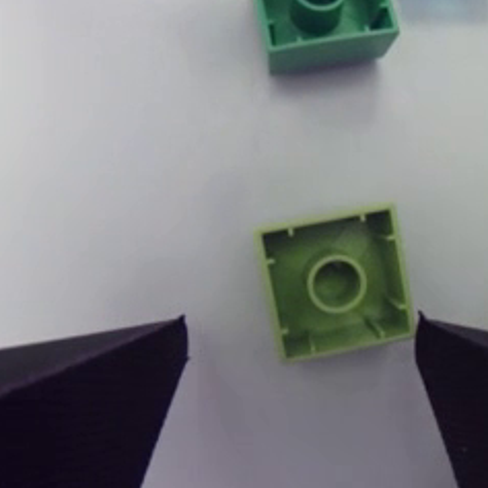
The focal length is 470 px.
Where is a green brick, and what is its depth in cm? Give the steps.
Position in the image: (334, 270)
Edges: (270, 296), (403, 271)
Size in the image = √((403 − 270)² + (296 − 271)²) = 135 px
Physical size ≈ 3.2 cm
Depth = focal length × physical size ÷ size in the image = 470 × 3.2 ÷ 135 = 11.1 cm
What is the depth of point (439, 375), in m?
0.091
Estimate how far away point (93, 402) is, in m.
0.064
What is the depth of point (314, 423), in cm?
12.4
